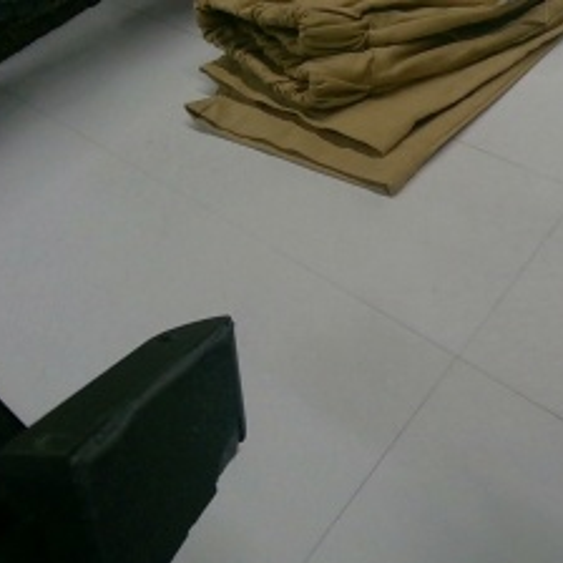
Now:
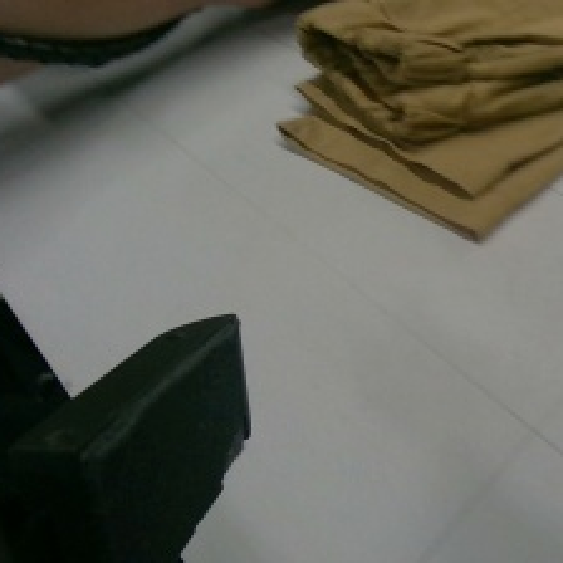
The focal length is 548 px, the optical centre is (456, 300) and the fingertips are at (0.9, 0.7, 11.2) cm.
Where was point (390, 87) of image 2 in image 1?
[294, 60]
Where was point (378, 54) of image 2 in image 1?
[277, 27]
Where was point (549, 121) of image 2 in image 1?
[450, 80]
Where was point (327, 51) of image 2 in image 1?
[228, 31]
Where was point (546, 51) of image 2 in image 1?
[441, 13]
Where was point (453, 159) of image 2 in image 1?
[361, 121]
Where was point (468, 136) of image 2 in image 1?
[375, 101]
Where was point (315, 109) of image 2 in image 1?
[222, 88]
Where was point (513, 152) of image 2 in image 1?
[418, 110]
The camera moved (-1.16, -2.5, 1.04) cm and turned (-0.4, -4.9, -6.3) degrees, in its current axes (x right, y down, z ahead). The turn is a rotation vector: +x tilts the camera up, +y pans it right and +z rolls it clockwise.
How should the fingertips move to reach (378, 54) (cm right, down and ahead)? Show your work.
Same point in image 1: (277, 27)
Lens distortion: small
Corrected for the turn = (277, 27) rotated by (0.4, 4.9, 6.3) degrees = (357, 13)
Shift in y = 13 - 54 = -41 px
Pixels from centre = 13 - 300 = -287 px
Depth = (focal length × move down - pixels from centre × move ahead) / shift = (548 × (-2.5) - (-287) × 1.04) / (-41) = (-1370 - (-298.48)) / (-41) = -1071.52 / (-41) = 26.1 cm
Right of the camera = (x - centre x) × depth / focal length = (378 - 456) × 26.1 / 548 = -3.7 cm
Down from the camera = (y - centre y) × depth / focal length = (54 - 300) × 26.1 / 548 = -11.7 cm
Offset = (right, down, depth) - fingertips = (-3.7, -11.7, 26.1) - (0.9, 0.7, 11.2) = (-4.6, -12.4, 14.9) cm
Between the fingers? no
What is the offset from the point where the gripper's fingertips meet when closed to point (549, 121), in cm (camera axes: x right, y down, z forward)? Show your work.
Same point in image 1: (450, 80)
Lens distortion: small
Corrected for the turn = (450, 80) rotated by (0.4, 4.9, 6.3) degrees = (522, 78)
Shift in y = 78 - 121 = -43 px
Pixels from centre = 78 - 300 = -222 px
Depth = (focal length × move down - pixels from centre × move ahead) / shift = (548 × (-2.5) - (-222) × 1.04) / (-43) = (-1370 - (-230.88)) / (-43) = -1139.12 / (-43) = 26.5 cm
Right of the camera = (x - centre x) × depth / focal length = (549 - 456) × 26.5 / 548 = 4.5 cm
Down from the camera = (y - centre y) × depth / focal length = (121 - 300) × 26.5 / 548 = -8.7 cm
Offset = (right, down, depth) - fingertips = (4.5, -8.7, 26.5) - (0.9, 0.7, 11.2) = (3.6, -9.4, 15.3) cm
Between the fingers? no
